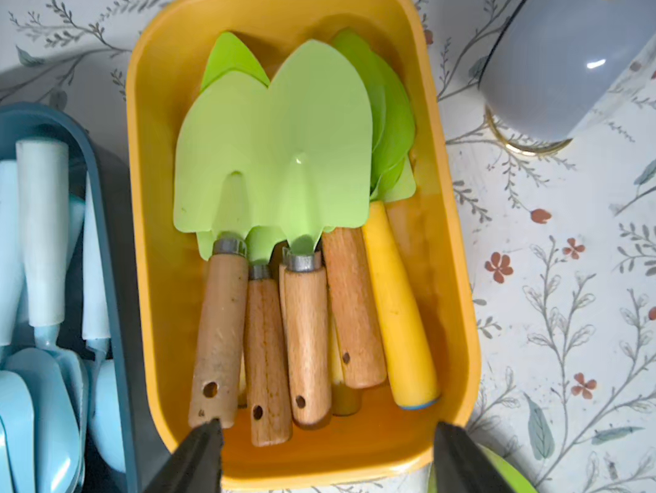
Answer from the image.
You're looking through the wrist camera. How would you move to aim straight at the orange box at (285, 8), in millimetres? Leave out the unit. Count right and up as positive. (-30, 78)
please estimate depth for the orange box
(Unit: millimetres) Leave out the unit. 246
